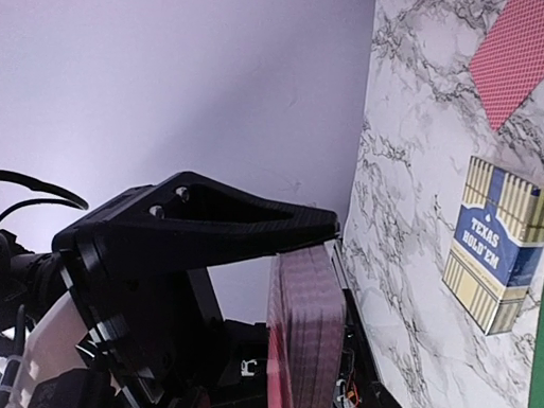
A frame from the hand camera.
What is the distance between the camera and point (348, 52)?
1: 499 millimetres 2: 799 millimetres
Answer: 1: 499 millimetres
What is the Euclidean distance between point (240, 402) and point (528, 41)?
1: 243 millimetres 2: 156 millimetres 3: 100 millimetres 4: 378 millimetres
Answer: 1: 243 millimetres
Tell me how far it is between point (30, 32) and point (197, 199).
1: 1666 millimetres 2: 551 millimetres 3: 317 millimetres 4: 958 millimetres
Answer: 2: 551 millimetres
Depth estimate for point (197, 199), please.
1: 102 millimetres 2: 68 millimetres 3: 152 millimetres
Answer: 3: 152 millimetres
